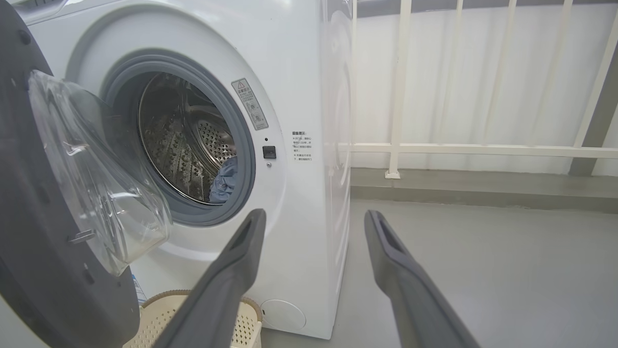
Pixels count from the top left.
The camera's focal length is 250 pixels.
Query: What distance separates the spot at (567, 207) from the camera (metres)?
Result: Roughly 1.040 m.
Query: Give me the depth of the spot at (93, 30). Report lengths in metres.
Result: The camera is 0.421 m from the spot at (93, 30).
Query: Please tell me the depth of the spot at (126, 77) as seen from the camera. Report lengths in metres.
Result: I'd say 0.446 m.
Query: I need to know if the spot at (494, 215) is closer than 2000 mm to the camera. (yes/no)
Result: yes
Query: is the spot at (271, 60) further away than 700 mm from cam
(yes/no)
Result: no
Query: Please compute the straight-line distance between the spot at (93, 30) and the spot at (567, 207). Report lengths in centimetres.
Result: Around 164.0 cm, point to point.
